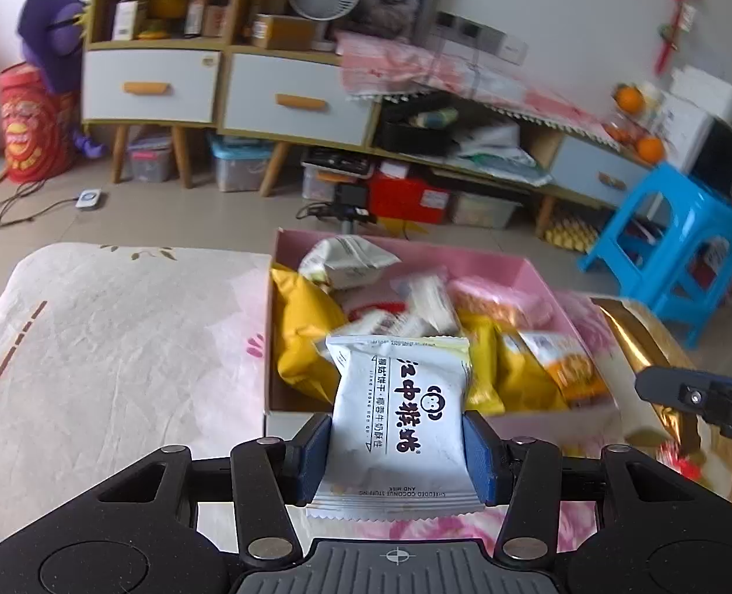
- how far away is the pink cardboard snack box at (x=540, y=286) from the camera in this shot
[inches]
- approx. 15.4 in
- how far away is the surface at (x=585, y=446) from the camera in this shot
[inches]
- approx. 11.7 in
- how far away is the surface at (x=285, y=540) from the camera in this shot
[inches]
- approx. 2.4 in
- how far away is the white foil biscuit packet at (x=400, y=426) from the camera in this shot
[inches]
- approx. 5.6 in
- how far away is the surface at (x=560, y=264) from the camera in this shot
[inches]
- approx. 49.6 in
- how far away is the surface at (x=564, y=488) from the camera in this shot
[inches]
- approx. 3.4 in
